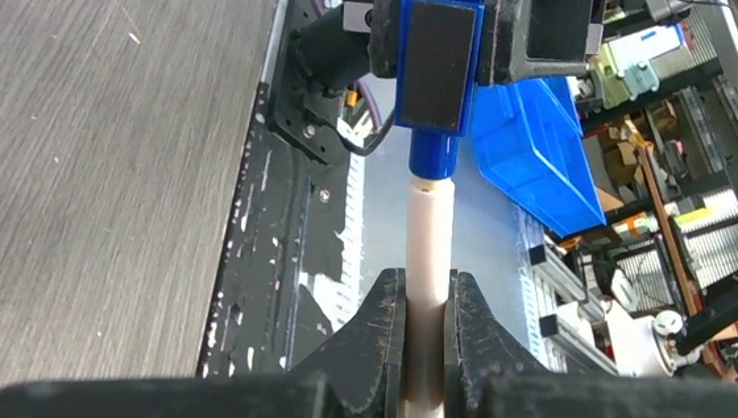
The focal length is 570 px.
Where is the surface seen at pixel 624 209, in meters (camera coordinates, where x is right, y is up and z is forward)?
(1.665, 0.001, 3.561)

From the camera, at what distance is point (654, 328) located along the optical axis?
93.2cm

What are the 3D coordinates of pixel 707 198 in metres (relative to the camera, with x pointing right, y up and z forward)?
(2.068, 0.066, 3.278)

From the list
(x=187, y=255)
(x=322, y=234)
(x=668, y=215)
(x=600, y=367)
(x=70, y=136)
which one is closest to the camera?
(x=70, y=136)

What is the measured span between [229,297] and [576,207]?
2.175ft

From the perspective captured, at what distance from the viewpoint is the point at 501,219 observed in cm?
78.8

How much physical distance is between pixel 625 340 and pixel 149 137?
33.68 inches

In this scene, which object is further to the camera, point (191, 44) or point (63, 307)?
point (191, 44)

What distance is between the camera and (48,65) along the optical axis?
0.32 metres

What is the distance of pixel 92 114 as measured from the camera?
0.34 metres

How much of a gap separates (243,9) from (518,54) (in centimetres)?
42.3

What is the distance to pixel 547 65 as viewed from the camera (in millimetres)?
140

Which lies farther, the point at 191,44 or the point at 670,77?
the point at 670,77

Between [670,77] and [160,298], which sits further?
[670,77]

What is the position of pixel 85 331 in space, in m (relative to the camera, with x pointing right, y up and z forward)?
(-0.135, -0.059, 0.287)

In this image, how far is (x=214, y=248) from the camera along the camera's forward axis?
1.209 feet

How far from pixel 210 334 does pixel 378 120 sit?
31.6 centimetres

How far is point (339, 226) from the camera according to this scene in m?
0.48

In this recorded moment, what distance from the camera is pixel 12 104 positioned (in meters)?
0.30

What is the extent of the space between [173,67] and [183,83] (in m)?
0.01

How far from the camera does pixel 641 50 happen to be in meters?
4.25

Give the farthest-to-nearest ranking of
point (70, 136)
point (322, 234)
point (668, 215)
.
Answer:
point (668, 215)
point (322, 234)
point (70, 136)

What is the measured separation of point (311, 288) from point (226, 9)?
0.23 meters
